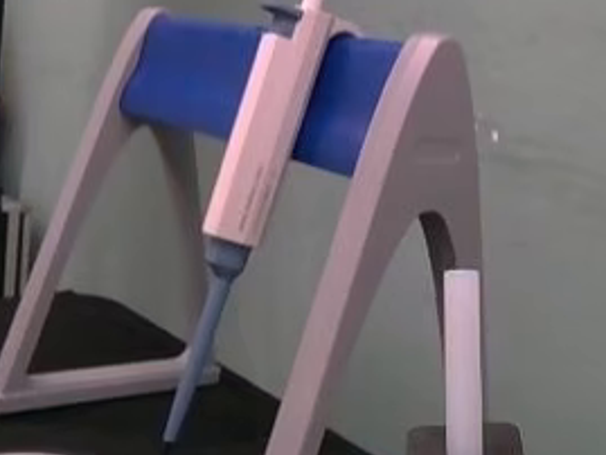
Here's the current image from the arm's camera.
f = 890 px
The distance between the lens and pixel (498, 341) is 33.9 in.
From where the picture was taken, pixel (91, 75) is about 63.1 in away.
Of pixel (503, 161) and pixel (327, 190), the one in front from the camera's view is pixel (503, 161).
